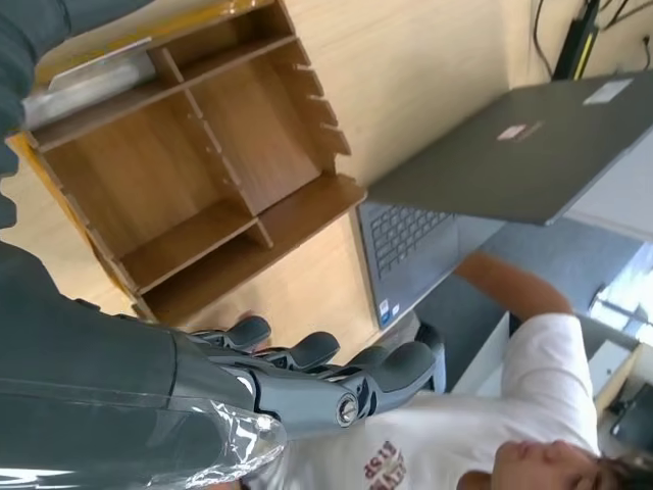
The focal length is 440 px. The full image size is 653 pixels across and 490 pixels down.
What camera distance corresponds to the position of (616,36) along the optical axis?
0.817 meters

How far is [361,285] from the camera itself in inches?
25.14

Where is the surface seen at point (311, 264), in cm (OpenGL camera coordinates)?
(-1.9, -2.5, -55.3)

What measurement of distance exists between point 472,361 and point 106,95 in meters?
3.343

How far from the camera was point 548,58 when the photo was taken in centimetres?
71.5

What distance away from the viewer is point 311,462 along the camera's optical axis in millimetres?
799

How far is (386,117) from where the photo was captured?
535 mm

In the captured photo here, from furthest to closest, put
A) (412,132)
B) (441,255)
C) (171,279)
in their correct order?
1. (441,255)
2. (412,132)
3. (171,279)

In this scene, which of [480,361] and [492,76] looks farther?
[480,361]

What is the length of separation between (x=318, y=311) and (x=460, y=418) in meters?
0.357

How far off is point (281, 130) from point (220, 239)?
0.125 m

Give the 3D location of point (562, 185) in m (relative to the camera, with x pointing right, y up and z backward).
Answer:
(0.209, 0.053, -0.397)

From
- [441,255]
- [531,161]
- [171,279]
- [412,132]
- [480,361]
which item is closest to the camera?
[171,279]

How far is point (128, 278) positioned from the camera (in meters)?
0.272

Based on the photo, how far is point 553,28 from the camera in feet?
2.262

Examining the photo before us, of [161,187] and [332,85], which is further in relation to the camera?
[332,85]

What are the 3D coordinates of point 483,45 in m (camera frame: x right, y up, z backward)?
(0.209, 0.267, -0.598)

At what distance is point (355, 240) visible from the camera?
591mm

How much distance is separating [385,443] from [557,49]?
70.8cm

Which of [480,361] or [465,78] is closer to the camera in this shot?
[465,78]

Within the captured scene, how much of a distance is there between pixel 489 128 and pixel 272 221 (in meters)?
0.364

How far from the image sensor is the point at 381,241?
607mm

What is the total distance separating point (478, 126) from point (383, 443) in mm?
533
